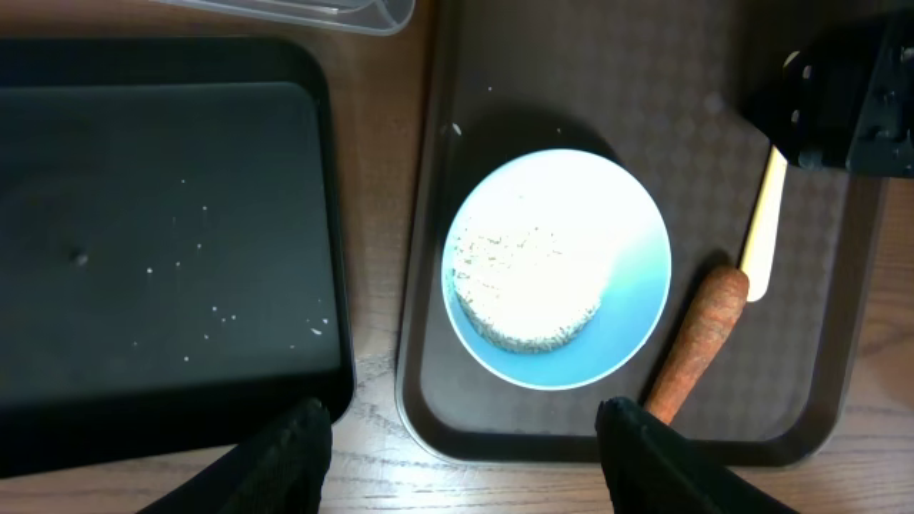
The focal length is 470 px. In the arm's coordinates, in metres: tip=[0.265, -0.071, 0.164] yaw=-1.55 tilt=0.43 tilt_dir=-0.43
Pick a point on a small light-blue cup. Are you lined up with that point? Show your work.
Small light-blue cup: pixel (556, 269)
Going straight down, the gripper lands at: (399, 294)
Error right in the picture ≈ 0.088 m
Error up in the picture ≈ 0.015 m
Picture right, in the arm's axes = (cos(yaw), sin(yaw)) = (cos(-1.55), sin(-1.55)) = (0.021, -1.000)
Picture up, in the arm's axes = (-sin(yaw), cos(yaw)) = (1.000, 0.021)
Move = error right × picture right + error up × picture up = 0.088 × (0.021, -1.000) + 0.015 × (1.000, 0.021) = (0.017, -0.088) m
Goal = tip + move = (0.265, -0.071) + (0.017, -0.088) = (0.282, -0.159) m
Distance to move = √(0.017² + (-0.088)²) = 0.090 m
Lined up (within 0.02 m)? 0.090 ≥ 0.02, so no
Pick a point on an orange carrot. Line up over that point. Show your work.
Orange carrot: pixel (697, 343)
Going straight down, the gripper lands at: (399, 294)
Error right in the picture ≈ 0.174 m
Error up in the picture ≈ -0.030 m
Picture right, in the arm's axes = (cos(yaw), sin(yaw)) = (cos(-1.55), sin(-1.55)) = (0.021, -1.000)
Picture up, in the arm's axes = (-sin(yaw), cos(yaw)) = (1.000, 0.021)
Move = error right × picture right + error up × picture up = 0.174 × (0.021, -1.000) + (-0.030) × (1.000, 0.021) = (-0.026, -0.175) m
Goal = tip + move = (0.265, -0.071) + (-0.026, -0.175) = (0.239, -0.246) m
Distance to move = √((-0.026)² + (-0.175)²) = 0.177 m
Lined up to begin with (within 0.02 m)? 0.177 ≥ 0.02, so no
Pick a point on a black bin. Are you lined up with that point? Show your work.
Black bin: pixel (143, 214)
Going straight down, the gripper lands at: (399, 294)
Error right in the picture ≈ -0.131 m
Error up in the picture ≈ 0.044 m
Picture right, in the arm's axes = (cos(yaw), sin(yaw)) = (cos(-1.55), sin(-1.55)) = (0.021, -1.000)
Picture up, in the arm's axes = (-sin(yaw), cos(yaw)) = (1.000, 0.021)
Move = error right × picture right + error up × picture up = -0.131 × (0.021, -1.000) + 0.044 × (1.000, 0.021) = (0.041, 0.132) m
Goal = tip + move = (0.265, -0.071) + (0.041, 0.132) = (0.306, 0.061) m
Distance to move = √(0.041² + 0.132²) = 0.138 m
Lined up (within 0.02 m)? 0.138 ≥ 0.02, so no
